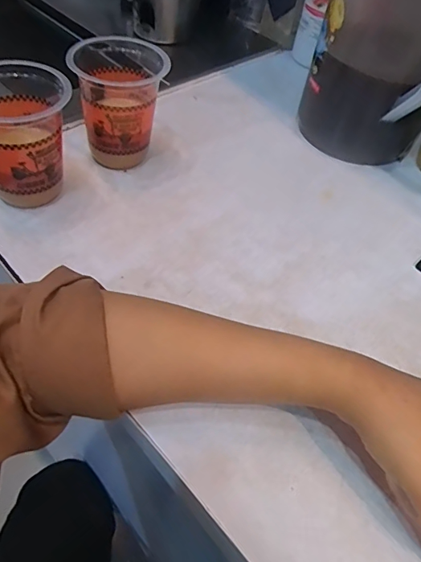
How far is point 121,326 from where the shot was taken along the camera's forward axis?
0.28m

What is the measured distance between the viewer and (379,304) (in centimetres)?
40.2

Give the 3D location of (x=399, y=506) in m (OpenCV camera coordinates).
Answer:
(0.118, 0.141, 0.304)

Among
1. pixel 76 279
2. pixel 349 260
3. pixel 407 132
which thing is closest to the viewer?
pixel 76 279

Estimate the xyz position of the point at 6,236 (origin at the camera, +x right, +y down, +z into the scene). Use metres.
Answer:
(-0.178, -0.039, 0.390)

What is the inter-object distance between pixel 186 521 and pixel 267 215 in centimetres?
74.6

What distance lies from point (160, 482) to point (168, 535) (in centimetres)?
10.7

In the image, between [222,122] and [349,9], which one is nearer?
[349,9]

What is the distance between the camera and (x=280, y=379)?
274 mm

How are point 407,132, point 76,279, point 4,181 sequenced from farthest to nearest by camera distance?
1. point 407,132
2. point 4,181
3. point 76,279

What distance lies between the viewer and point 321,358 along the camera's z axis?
0.920 ft

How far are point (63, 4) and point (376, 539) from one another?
0.80m

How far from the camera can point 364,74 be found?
0.48 metres

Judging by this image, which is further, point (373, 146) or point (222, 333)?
point (373, 146)

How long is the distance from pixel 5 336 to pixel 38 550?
21.21 inches

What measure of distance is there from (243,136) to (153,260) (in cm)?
22.8

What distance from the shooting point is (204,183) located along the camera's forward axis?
18.64 inches

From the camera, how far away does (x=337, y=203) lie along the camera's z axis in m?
0.49

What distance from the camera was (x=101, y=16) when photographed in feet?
2.35

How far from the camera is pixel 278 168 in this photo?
51.4 cm

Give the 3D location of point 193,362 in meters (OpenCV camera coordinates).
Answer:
(-0.010, 0.047, 0.269)

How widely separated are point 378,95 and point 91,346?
16.08 inches

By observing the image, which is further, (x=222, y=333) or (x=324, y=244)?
(x=324, y=244)
